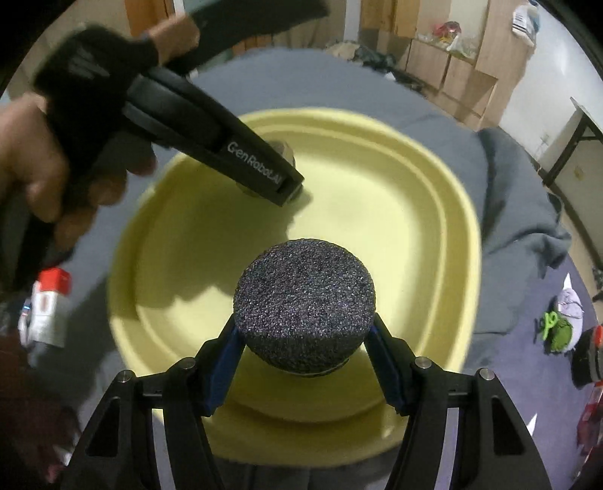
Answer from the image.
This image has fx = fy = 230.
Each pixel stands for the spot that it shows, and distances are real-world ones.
From the spot at pixel [256, 345], how far is the spot at pixel [213, 81]? No need to be exact. 616 mm.
For this image, determine the depth of the spot at pixel [416, 73]. No need to be exact. 1195 mm.
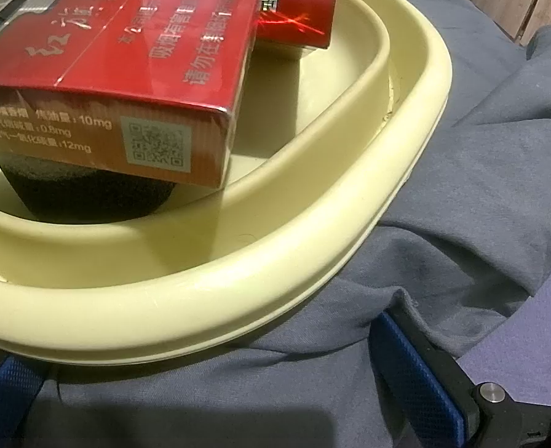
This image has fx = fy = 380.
From the spot at pixel [500, 395], how far is the spot at pixel [186, 302]? No need to be exact. 79 mm.
For this image, determine the depth of the spot at pixel [186, 302]. No need to be exact. 60 mm.
